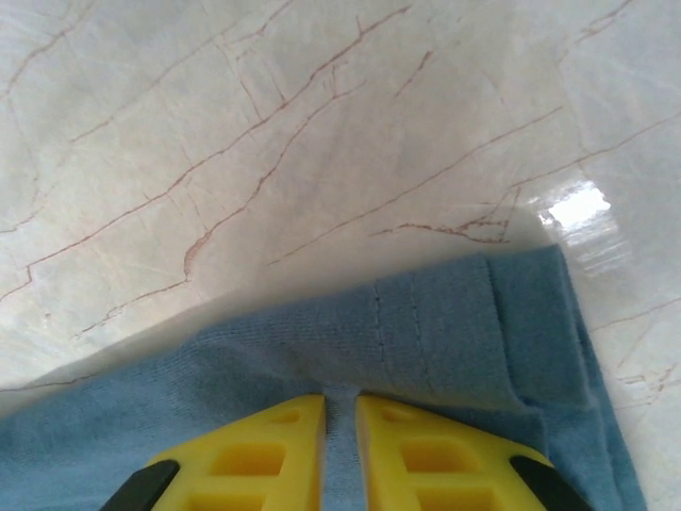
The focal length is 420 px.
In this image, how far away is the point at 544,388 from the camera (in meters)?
0.072

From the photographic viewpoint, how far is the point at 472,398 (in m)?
0.075

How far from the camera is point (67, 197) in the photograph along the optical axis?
7.6cm

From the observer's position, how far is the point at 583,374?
0.071 metres

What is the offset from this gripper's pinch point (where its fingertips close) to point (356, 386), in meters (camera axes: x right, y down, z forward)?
(0.003, -0.009, -0.010)

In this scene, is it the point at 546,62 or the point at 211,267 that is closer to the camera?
the point at 546,62

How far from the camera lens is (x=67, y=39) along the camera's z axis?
62 millimetres

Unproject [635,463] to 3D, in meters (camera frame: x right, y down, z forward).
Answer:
(0.066, 0.045, 0.091)

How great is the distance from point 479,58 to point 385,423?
0.061 m

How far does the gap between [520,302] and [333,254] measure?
3.3cm

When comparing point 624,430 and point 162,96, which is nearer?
point 162,96

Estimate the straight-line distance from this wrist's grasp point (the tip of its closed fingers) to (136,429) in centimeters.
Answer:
4.7

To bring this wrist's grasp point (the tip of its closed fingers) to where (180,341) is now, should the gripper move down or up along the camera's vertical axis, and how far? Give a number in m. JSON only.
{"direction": "up", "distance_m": 0.017}

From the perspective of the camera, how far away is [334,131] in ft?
0.211

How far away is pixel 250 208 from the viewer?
7.2cm

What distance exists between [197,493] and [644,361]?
0.081 m

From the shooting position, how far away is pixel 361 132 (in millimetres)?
64

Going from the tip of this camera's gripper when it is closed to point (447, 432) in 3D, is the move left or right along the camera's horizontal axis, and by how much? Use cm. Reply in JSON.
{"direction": "right", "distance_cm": 1.8}

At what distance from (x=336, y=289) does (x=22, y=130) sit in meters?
0.061

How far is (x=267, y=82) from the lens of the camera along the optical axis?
62mm

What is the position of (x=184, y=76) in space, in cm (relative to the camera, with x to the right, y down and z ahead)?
(-2.3, -2.7, 6.3)

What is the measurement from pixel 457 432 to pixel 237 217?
53 mm

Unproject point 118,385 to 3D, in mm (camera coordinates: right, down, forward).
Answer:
(-48, 29, 92)

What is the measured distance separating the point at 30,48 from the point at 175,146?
2.5 cm
